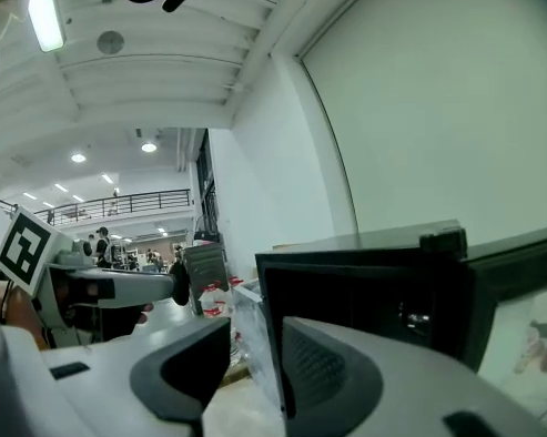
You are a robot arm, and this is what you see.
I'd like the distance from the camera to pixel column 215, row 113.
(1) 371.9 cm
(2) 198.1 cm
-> (2) 198.1 cm
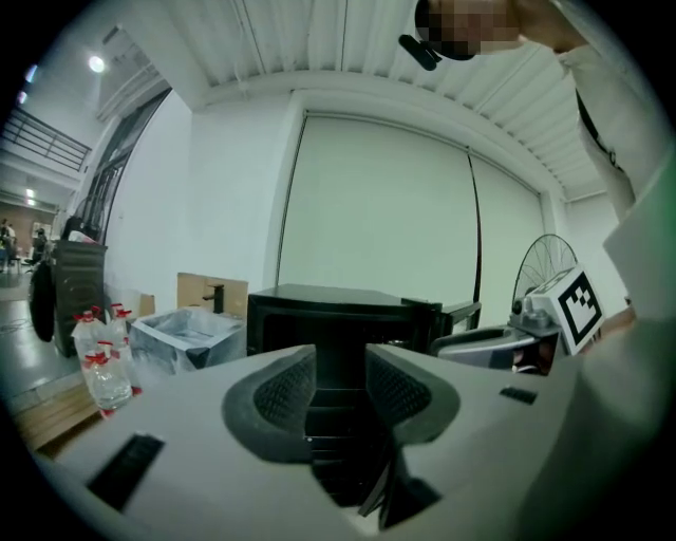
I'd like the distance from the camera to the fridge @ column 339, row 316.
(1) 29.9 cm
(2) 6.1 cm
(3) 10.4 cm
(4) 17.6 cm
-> (1) 29.9 cm
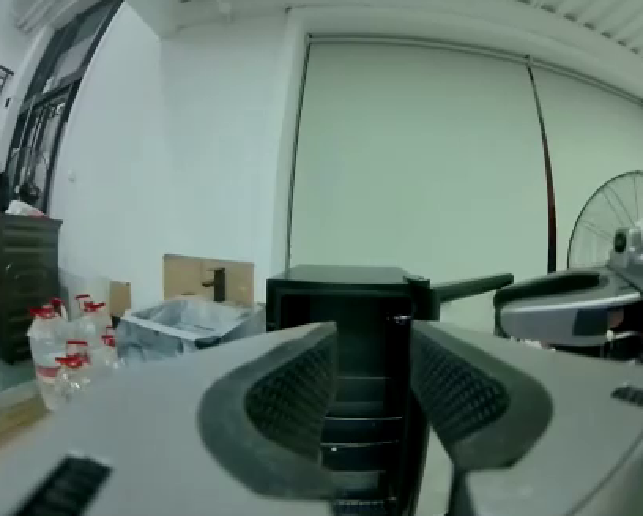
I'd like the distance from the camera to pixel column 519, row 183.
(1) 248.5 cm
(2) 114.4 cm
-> (2) 114.4 cm
